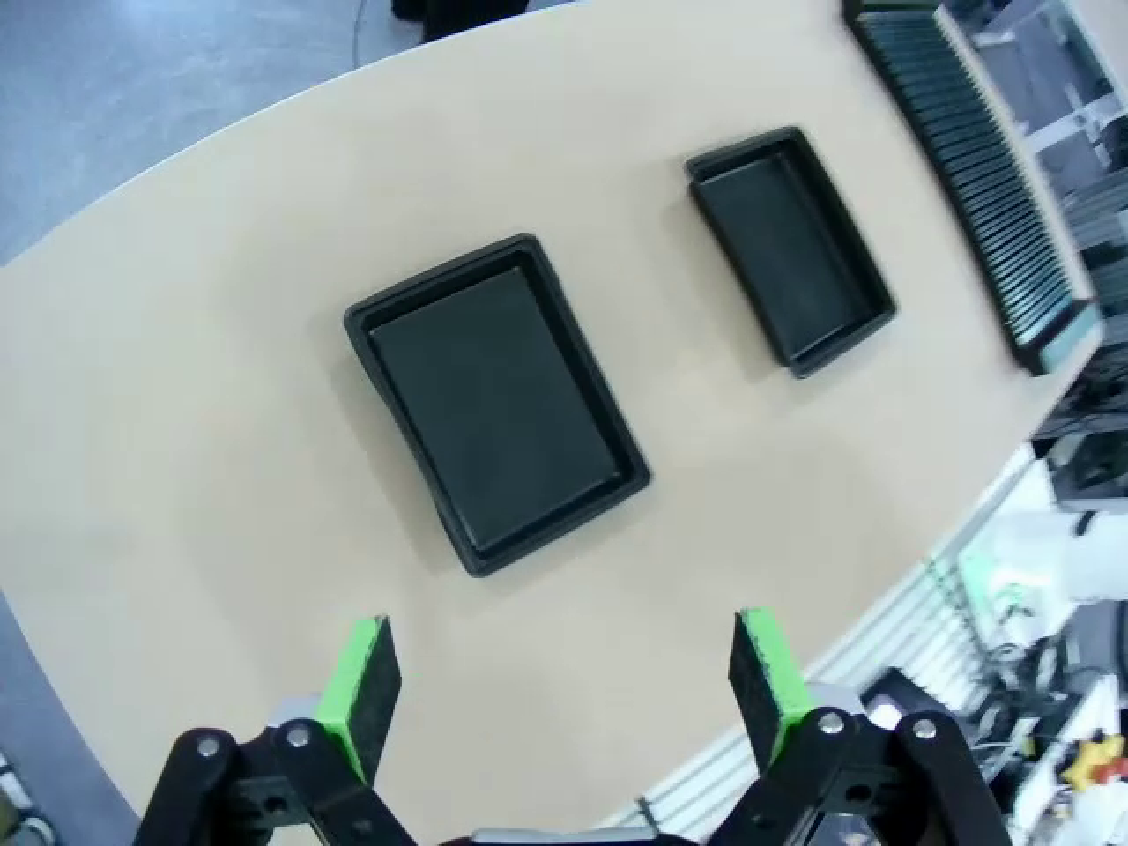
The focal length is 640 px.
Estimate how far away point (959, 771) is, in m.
0.079
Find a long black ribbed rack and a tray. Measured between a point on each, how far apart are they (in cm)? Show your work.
Long black ribbed rack: at (906, 44), depth ≈ 55.8 cm
Tray: at (476, 353), depth ≈ 42.7 cm
Offset in the image plane ≈ 60.0 cm
Depth offset = 55.8 - 42.7 = 13.1 cm
Straight-line distance = √(offset in the image plane² + depth offset²) = √(60.0² + 13.1²) = 61.4 cm
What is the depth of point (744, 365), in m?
0.484
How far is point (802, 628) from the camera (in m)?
0.484
